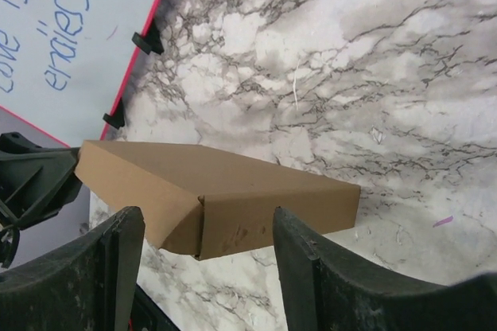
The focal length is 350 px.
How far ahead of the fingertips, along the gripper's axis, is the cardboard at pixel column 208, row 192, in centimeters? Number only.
1.9
